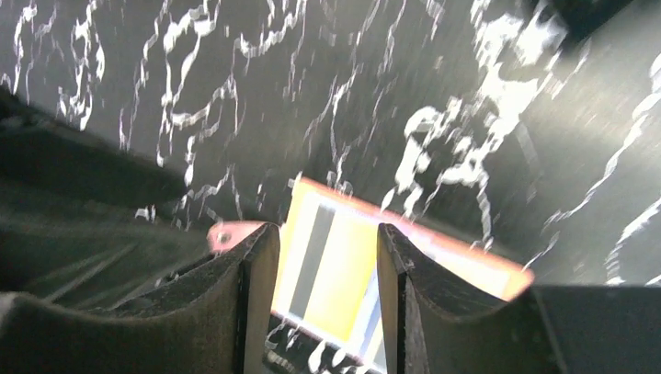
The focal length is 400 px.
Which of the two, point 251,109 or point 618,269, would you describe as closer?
point 618,269

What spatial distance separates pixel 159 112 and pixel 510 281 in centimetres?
29.5

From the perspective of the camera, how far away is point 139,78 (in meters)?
0.344

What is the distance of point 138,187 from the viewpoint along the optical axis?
21.0cm

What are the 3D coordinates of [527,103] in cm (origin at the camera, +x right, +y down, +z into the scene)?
(10.8, -4.6, 21.3)

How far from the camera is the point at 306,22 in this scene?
0.267m

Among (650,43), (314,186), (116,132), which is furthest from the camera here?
(116,132)

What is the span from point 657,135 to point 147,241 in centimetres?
24.2

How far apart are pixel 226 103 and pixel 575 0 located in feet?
0.758

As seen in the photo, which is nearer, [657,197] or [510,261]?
[657,197]

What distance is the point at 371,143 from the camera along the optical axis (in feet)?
0.838

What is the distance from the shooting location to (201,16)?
307mm

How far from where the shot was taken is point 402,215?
0.252m

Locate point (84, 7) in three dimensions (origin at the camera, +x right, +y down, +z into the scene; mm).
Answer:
(-223, -162, 366)

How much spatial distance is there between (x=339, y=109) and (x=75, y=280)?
17.3cm

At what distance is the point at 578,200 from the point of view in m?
0.206

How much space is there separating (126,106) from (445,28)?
0.277m

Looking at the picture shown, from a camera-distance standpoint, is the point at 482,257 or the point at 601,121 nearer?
the point at 601,121

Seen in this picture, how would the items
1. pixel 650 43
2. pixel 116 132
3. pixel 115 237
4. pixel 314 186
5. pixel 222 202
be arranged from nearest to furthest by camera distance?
pixel 115 237
pixel 650 43
pixel 314 186
pixel 222 202
pixel 116 132

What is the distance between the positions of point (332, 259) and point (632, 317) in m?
0.240

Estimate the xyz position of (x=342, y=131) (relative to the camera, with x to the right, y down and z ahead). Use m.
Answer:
(0.008, -0.036, 0.264)

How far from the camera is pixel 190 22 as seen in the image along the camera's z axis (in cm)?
31.2

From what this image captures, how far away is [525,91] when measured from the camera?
0.213 metres
